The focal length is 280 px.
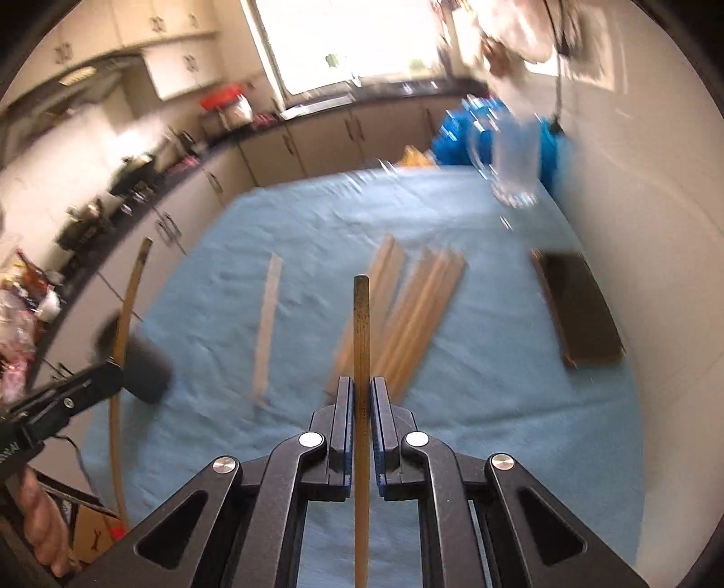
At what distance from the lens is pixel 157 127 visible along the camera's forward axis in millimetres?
1200

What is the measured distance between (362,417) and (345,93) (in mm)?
1974

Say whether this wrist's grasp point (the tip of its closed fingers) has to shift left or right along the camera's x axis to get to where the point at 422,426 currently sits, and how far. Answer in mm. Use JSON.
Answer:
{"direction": "right", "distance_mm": 53}

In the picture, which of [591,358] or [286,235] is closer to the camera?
[591,358]

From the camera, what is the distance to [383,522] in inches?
6.38

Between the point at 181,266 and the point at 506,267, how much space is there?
56.5cm

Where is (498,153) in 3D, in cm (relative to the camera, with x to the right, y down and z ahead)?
(23.0, -25.7, 35.3)

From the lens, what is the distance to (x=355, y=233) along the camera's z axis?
0.401 metres

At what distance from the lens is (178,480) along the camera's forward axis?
0.201 m

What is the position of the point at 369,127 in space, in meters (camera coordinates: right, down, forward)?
(0.069, -0.960, 1.212)

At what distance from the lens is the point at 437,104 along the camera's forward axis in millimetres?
1038

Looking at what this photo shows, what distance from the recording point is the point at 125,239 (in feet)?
2.558

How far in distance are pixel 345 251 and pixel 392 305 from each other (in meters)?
0.122

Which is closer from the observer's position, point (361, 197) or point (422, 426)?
point (422, 426)

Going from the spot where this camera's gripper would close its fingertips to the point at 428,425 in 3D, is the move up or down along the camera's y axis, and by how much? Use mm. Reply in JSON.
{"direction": "down", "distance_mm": 56}

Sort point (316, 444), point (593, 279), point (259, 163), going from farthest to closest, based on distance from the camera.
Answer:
point (259, 163)
point (593, 279)
point (316, 444)

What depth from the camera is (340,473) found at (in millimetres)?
67

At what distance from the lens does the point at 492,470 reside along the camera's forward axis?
0.199 ft

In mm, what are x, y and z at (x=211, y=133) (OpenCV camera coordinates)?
(-905, -1114, 1289)

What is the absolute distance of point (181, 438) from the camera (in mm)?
235

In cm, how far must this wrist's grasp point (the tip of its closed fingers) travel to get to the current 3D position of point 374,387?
2.3

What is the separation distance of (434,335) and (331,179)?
0.453m

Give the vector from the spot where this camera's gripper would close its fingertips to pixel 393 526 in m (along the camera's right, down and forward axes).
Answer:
(0.026, 0.122, 0.029)

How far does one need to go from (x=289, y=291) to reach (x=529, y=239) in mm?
334

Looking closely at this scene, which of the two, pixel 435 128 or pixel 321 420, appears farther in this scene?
pixel 435 128

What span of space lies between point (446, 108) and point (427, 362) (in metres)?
1.367

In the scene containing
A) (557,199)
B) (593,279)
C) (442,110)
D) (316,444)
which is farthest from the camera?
(442,110)
